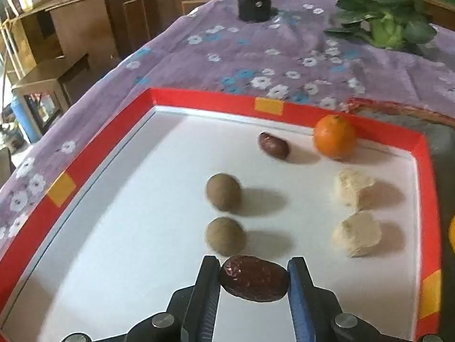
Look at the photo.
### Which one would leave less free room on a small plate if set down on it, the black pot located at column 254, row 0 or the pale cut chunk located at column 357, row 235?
the black pot

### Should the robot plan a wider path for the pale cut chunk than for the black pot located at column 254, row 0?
no

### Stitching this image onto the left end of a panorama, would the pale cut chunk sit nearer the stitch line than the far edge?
yes

